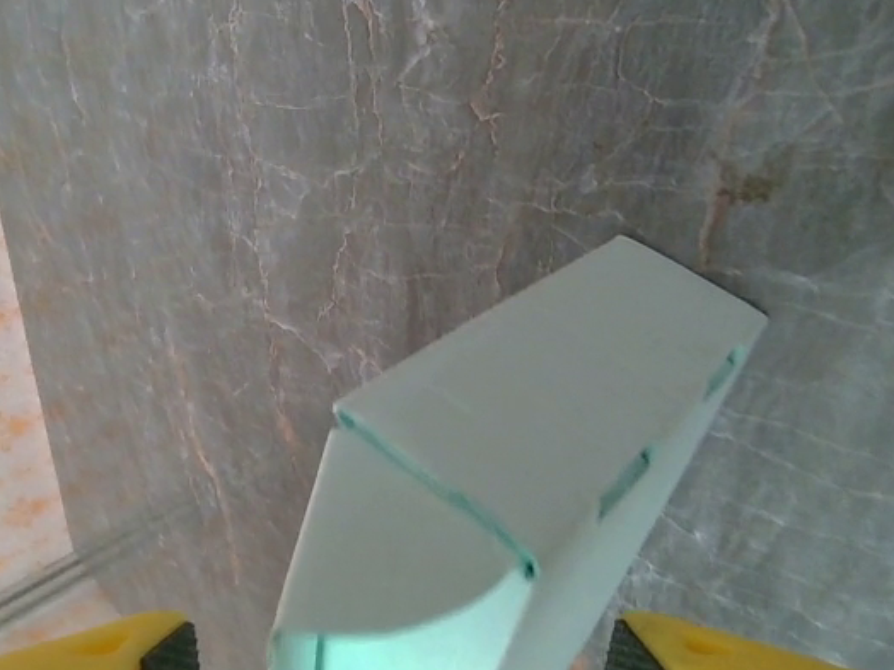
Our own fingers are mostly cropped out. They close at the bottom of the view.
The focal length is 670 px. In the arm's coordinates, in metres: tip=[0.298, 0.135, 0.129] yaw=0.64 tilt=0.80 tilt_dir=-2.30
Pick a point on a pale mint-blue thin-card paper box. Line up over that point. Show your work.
Pale mint-blue thin-card paper box: at (497, 479)
Going straight down, the gripper lands at: (468, 583)
Offset right in the image ≈ -0.002 m
Offset up in the image ≈ 0.014 m
Image right, in the arm's axes = (cos(yaw), sin(yaw)) = (cos(0.64), sin(0.64)) = (0.802, 0.597)
Image up, in the arm's axes = (-sin(yaw), cos(yaw)) = (-0.597, 0.802)
Move = offset right * image right + offset up * image up = -0.002 * (0.802, 0.597) + 0.014 * (-0.597, 0.802) = (-0.010, 0.010) m
New position = tip + move = (0.298, 0.135) + (-0.010, 0.010) = (0.288, 0.145) m
Distance to move = sqrt((-0.010)^2 + 0.010^2) = 0.014 m
Already lined up (within 0.02 m)? 0.014 < 0.02, so yes
